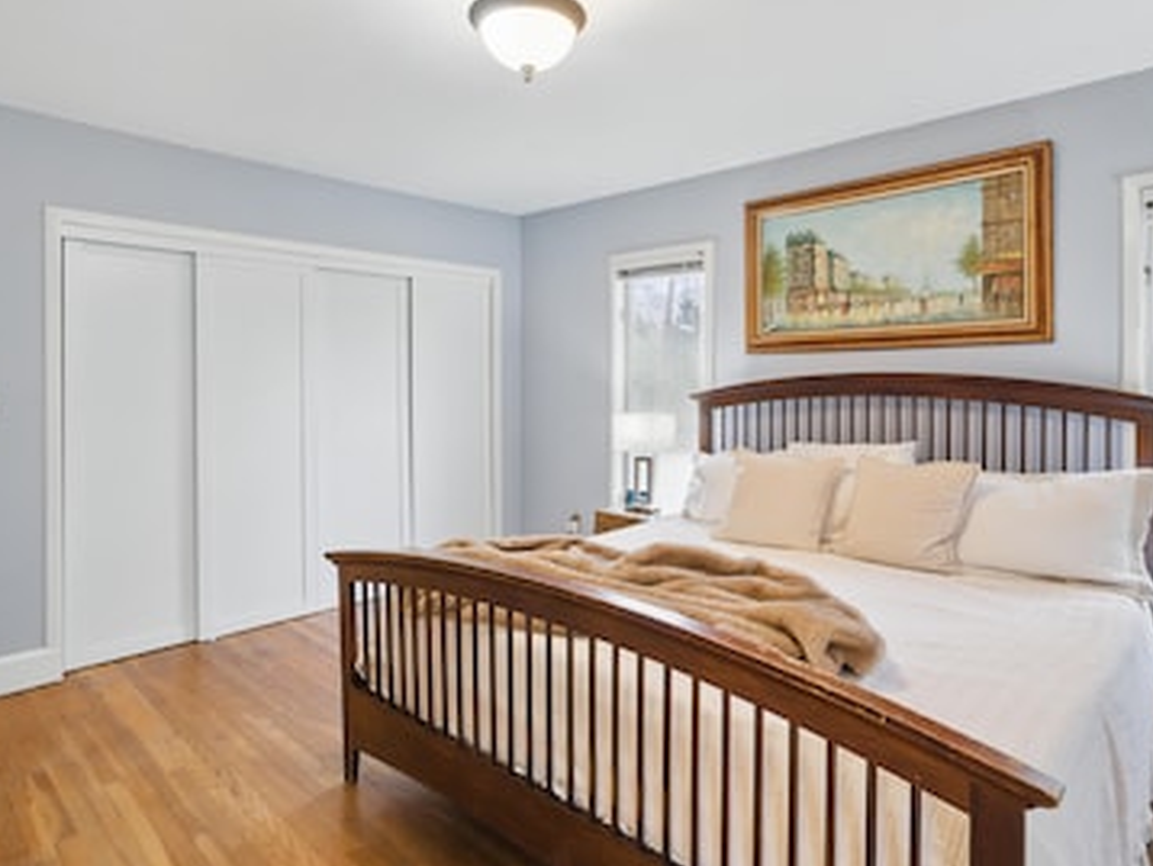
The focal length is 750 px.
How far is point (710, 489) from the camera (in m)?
3.704
